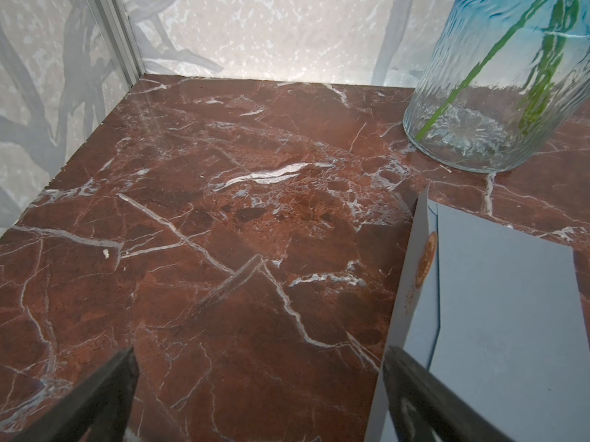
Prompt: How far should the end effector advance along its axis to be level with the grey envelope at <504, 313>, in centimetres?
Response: The grey envelope at <504, 313> is 6 cm ahead.

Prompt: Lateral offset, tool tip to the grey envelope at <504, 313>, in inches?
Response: Estimate: 7 in right.

